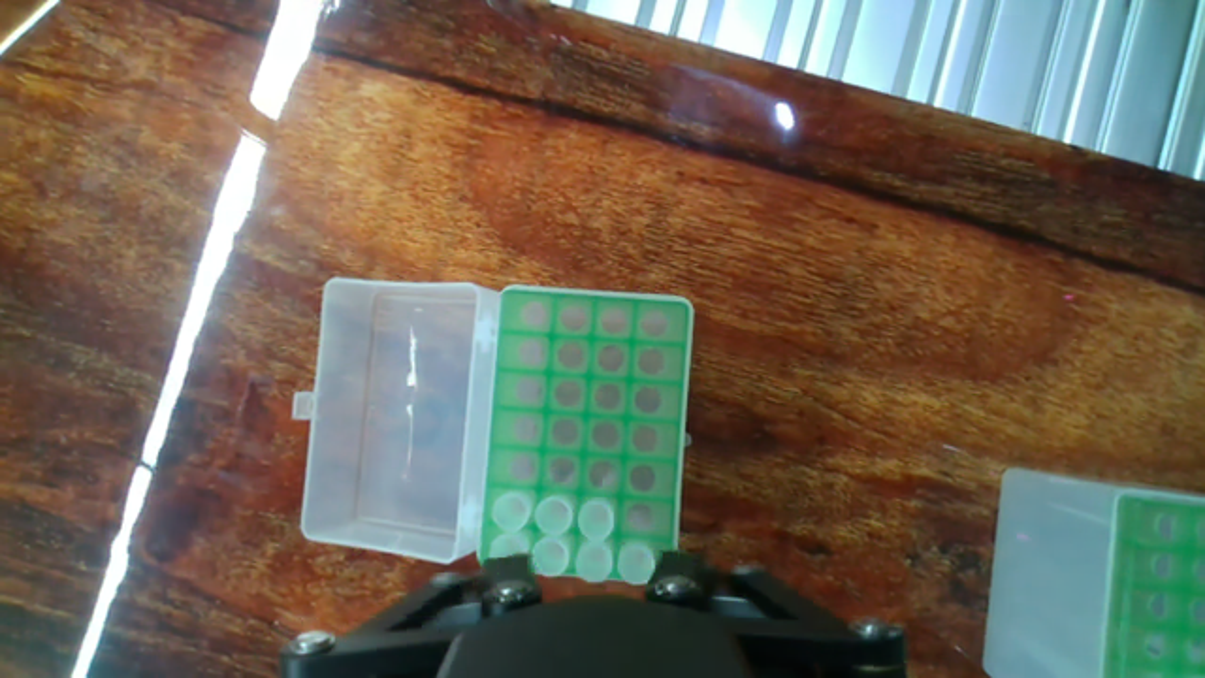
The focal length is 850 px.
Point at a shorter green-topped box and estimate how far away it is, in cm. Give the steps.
Position in the image: (592, 375)
Edges: (575, 575), (599, 292)
Span in the image = √((599 - 575)² + (575 - 292)²) = 284 px
True span ≈ 12.1 cm
Distance from the camera = focal length · true span / span in the image = 850 · 12.1 / 284 = 36.2 cm
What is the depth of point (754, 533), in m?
0.499
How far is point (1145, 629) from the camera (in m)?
0.365
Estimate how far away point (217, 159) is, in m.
0.515
